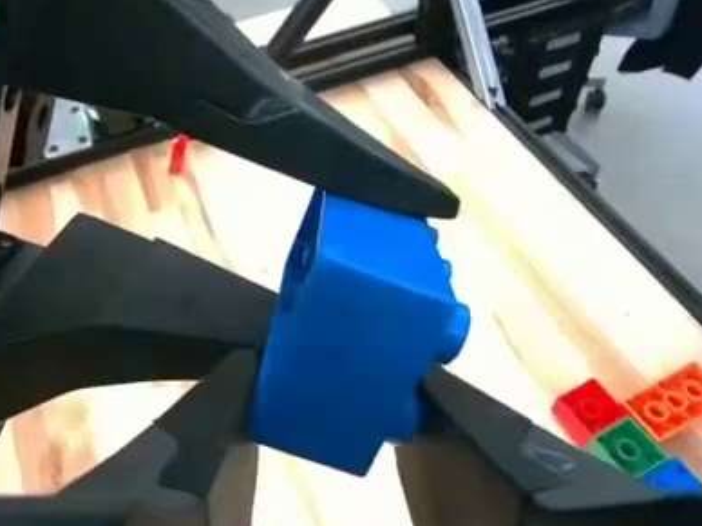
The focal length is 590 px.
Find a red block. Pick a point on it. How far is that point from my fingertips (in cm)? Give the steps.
Where the fingertips would meet: pixel (327, 374), depth ≈ 11.0 cm
Red block: pixel (587, 411), depth ≈ 38.9 cm
Ahead = object depth - fingertip depth = 38.9 - 11.0 = 27.9 cm
Right of the fingertips ≈ 20.0 cm
Down from the fingertips ≈ 7.4 cm
Total distance = sqrt(ahead^2 + right^2 + down^2) = sqrt(27.9^2 + 20.0^2 + 7.4^2) = 35.1 cm
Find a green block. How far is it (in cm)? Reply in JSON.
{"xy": [623, 440], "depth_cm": 37.0}
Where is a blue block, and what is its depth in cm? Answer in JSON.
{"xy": [369, 322], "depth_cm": 7.5}
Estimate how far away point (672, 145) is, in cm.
171.7
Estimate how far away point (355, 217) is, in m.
0.091
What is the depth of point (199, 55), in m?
0.083
